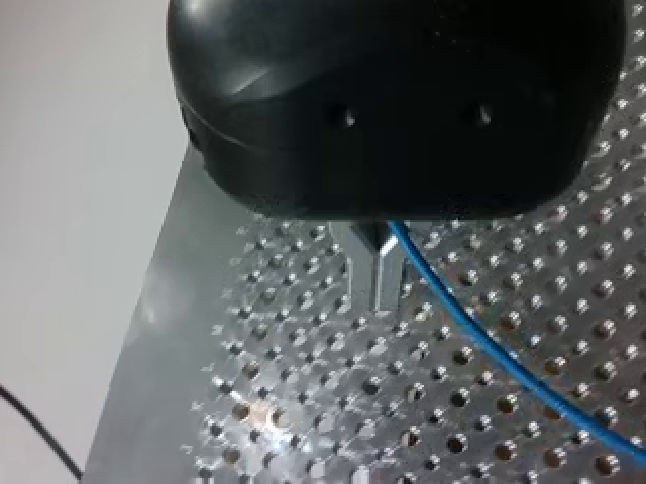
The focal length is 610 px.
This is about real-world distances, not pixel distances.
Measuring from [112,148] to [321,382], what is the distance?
8.38 inches

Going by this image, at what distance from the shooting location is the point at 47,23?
0.47 metres

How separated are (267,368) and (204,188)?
0.382 feet

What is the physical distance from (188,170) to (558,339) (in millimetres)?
223

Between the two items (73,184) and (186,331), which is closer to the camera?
(186,331)

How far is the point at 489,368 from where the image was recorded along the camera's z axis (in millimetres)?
276

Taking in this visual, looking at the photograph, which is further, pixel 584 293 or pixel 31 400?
pixel 31 400

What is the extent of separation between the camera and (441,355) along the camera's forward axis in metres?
0.28

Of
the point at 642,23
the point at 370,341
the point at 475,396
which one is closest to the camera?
the point at 475,396

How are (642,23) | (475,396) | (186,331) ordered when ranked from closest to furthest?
(475,396)
(186,331)
(642,23)

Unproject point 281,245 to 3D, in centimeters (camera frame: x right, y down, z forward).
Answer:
(-2.2, 0.2, 32.2)

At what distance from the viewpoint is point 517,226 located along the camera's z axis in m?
0.31

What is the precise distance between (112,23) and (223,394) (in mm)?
302

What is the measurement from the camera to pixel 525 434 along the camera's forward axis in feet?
0.85

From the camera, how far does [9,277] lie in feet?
1.20

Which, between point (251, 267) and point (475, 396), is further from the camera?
point (251, 267)

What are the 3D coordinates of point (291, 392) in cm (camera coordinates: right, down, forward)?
(-1.5, 7.1, 28.9)

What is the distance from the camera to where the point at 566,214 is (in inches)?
11.94

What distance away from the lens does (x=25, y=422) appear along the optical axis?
1.042 feet

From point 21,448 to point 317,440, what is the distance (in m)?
0.16

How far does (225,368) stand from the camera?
0.30m

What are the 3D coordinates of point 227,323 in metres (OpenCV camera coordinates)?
(-0.049, 0.042, 0.312)
